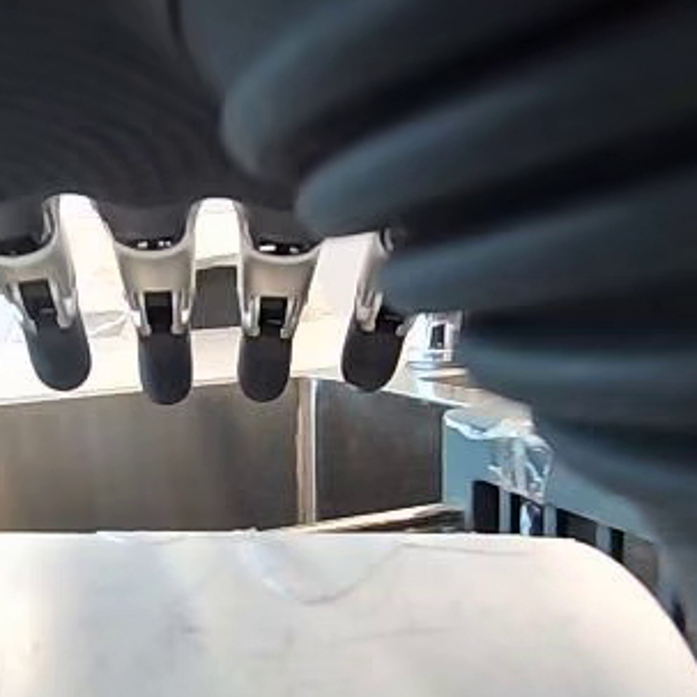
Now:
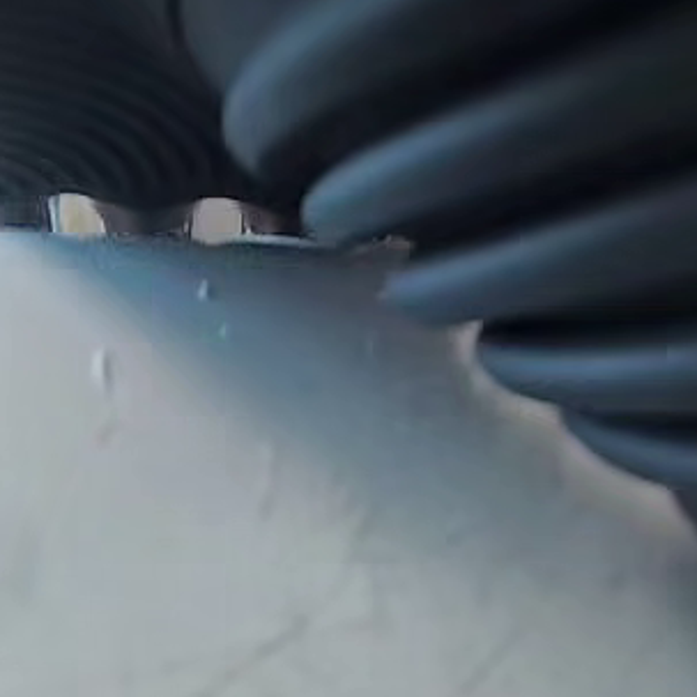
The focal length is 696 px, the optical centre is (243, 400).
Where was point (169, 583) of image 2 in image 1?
out of view
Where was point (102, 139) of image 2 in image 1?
on the gripper
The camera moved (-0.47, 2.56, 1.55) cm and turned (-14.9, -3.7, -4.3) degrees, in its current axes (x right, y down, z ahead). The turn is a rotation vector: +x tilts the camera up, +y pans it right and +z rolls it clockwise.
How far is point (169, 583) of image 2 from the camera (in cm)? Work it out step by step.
In image 1: out of view, so can't triangulate
Depth by eye ≈ 6.2 cm
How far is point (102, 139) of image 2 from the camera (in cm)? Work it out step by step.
In image 1: it moves with the camera, so can't triangulate
Depth by eye ≈ 7.6 cm
